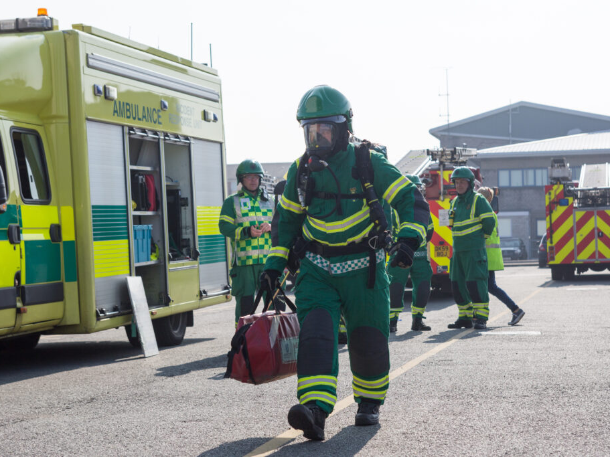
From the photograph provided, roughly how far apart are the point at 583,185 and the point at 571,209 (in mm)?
1073

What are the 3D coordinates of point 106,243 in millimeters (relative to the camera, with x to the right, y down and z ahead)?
(-1950, 152, 9392)

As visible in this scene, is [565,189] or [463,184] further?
[565,189]

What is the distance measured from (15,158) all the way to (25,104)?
2.05 feet

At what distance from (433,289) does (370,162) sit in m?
12.6

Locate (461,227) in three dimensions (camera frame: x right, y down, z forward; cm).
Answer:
(191, -2, 1163)

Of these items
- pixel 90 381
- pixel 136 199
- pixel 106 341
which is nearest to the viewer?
pixel 90 381

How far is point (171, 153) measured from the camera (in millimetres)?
11257

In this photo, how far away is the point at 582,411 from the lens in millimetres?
5820

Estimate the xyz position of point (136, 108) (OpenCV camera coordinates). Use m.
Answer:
(-1.78, -1.28, 10.11)

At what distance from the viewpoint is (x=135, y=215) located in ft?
33.0

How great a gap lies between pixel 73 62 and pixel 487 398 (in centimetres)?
510

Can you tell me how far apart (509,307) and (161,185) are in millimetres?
4598

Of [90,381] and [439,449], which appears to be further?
[90,381]

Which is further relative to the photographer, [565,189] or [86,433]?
[565,189]

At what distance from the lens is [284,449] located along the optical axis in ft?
16.5

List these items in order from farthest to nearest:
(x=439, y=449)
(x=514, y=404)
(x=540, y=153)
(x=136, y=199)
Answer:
(x=540, y=153)
(x=136, y=199)
(x=514, y=404)
(x=439, y=449)

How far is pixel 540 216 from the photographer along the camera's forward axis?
2079 inches

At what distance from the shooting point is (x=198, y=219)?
36.9ft

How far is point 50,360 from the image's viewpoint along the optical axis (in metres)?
9.98

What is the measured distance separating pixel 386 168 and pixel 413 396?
183 cm

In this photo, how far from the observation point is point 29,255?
846 cm

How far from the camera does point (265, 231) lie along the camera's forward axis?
31.9 ft
